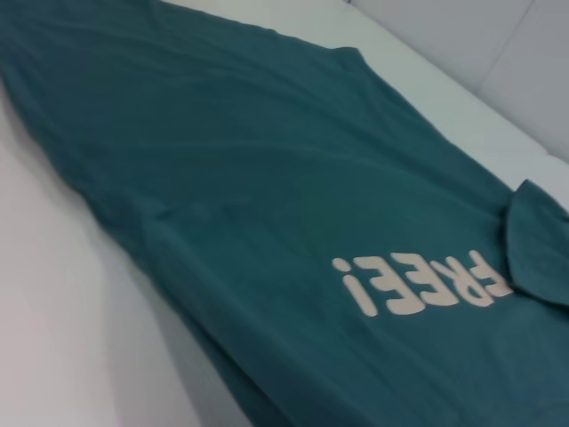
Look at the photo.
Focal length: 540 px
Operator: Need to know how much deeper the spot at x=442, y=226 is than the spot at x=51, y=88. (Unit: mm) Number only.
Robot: 83
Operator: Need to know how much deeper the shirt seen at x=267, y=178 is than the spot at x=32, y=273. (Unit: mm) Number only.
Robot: 163
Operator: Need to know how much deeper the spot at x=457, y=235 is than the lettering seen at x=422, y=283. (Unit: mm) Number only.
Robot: 88
